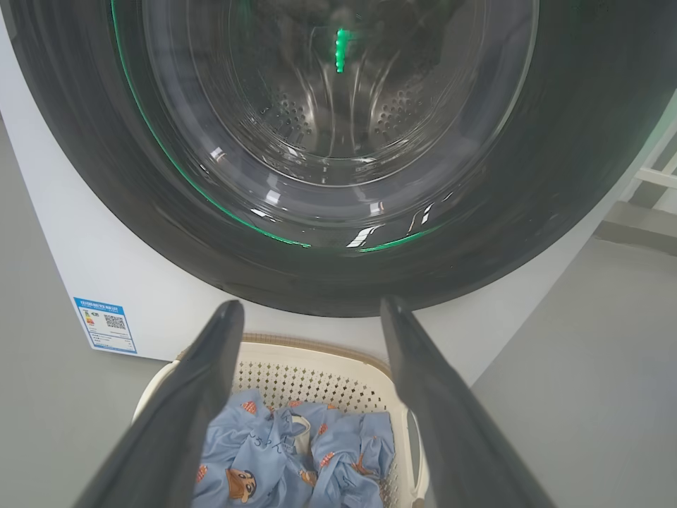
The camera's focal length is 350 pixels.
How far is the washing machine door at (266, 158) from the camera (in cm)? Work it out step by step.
Physical span ≈ 44.6 cm
Edge pixels: (68, 158), (633, 158)
Span in the image = 633 - 68 = 565 px
Distance = focal length × physical span / span in the image = 350 × 44.6 / 565 = 27.6 cm
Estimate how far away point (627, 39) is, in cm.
21.2
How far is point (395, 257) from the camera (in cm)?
33.7
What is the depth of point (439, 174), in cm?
32.3
